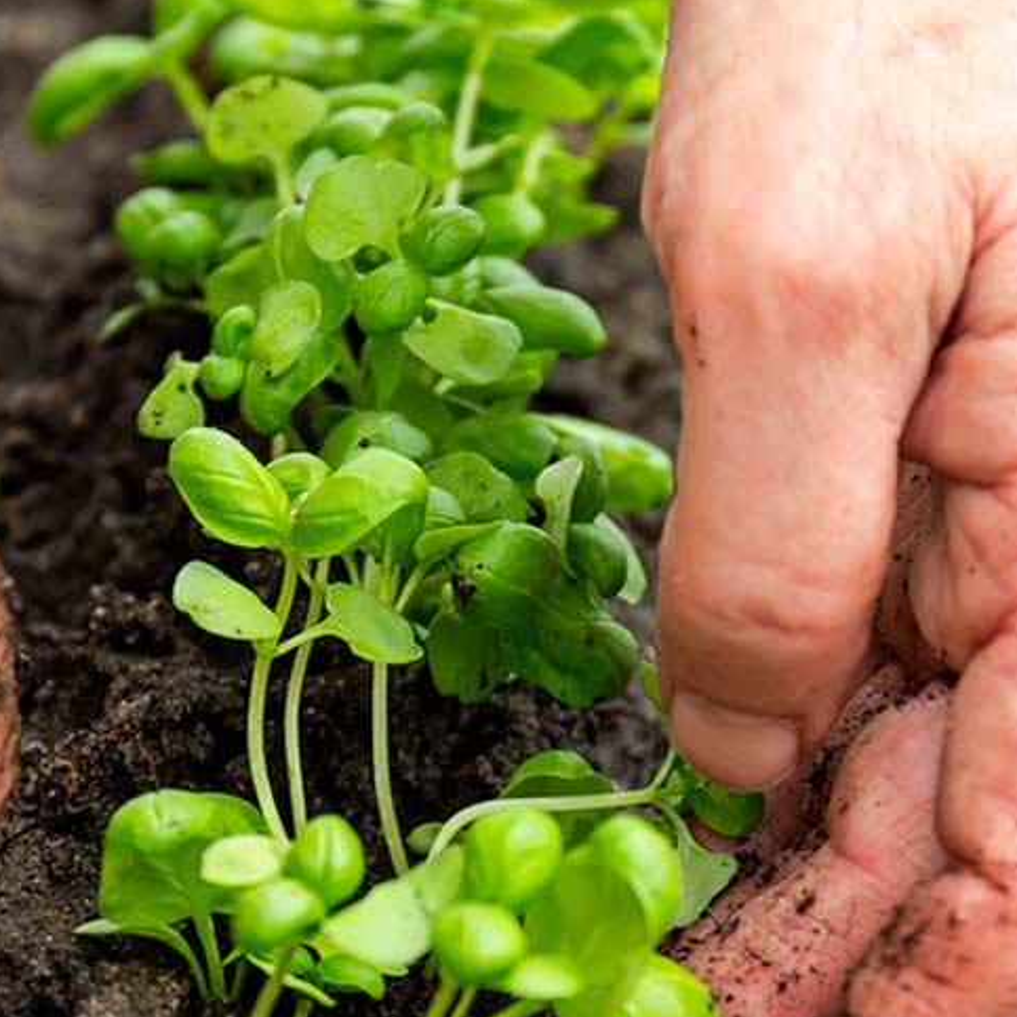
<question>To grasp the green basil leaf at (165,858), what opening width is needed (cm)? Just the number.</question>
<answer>1.4</answer>
